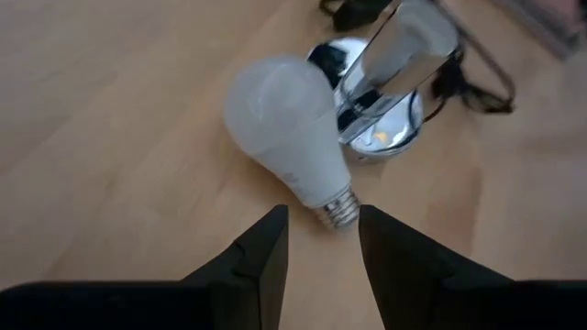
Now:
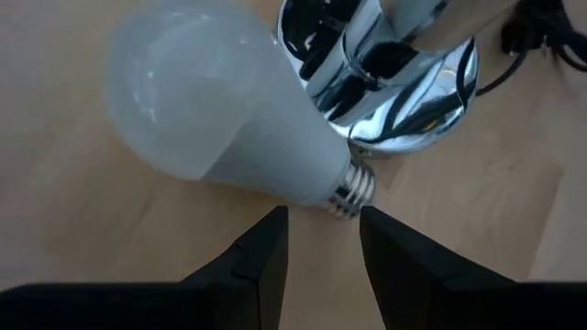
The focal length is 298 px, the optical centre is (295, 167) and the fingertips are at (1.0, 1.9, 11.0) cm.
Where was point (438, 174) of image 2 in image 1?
[405, 176]
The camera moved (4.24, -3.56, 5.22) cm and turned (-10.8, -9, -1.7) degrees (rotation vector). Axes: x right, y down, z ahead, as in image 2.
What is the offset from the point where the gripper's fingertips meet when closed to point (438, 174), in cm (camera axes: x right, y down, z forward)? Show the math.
Match in image 1: (405, 176)
Lens distortion: small
Corrected for the turn = (405, 176) rotated by (10.8, 9, 1.7) degrees = (464, 122)
Disparity in y = 122 - 174 = -52 px
Pixels from centre = 122 - 167 = -45 px
Depth = (focal length * move down - pixels from centre * move ahead) / disparity = (298 * (-3.56) - (-45) * 5.22) / (-52) = (-1060.88 - (-234.9)) / (-52) = -825.98 / (-52) = 15.9 cm
Right of the camera = (x - centre x) * depth / focal length = (438 - 295) * 15.9 / 298 = 7.6 cm
Down from the camera = (y - centre y) * depth / focal length = (174 - 167) * 15.9 / 298 = 0.4 cm
Offset = (right, down, depth) - fingertips = (7.6, 0.4, 15.9) - (1.0, 1.9, 11.0) = (6.6, -1.5, 4.9) cm
Between the fingers? no
